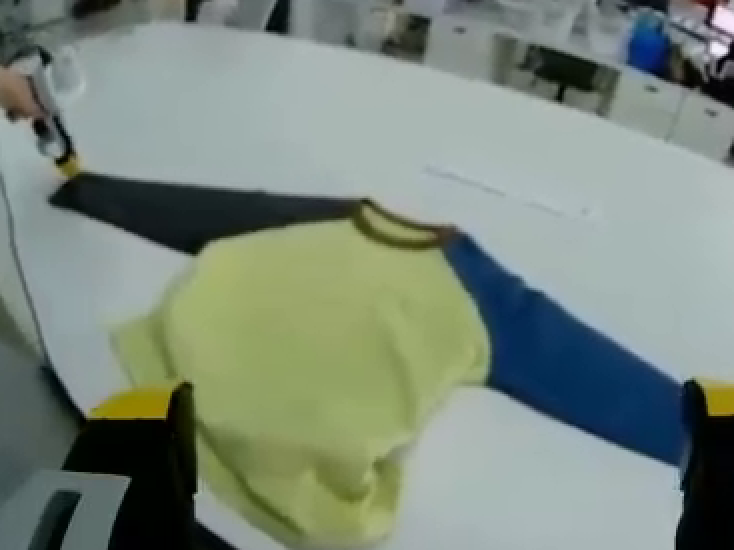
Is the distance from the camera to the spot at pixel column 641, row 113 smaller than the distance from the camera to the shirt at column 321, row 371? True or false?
False
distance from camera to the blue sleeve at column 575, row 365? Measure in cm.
37.6
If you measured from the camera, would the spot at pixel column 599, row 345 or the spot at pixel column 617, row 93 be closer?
spot at pixel column 599, row 345
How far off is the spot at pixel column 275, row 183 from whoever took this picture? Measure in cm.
58.6
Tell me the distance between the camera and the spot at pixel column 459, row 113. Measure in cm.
86.4
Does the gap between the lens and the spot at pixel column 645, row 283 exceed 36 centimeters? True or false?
True
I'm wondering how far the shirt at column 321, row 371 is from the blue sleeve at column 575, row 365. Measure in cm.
24.0
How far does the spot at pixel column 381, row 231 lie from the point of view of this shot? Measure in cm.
51.8
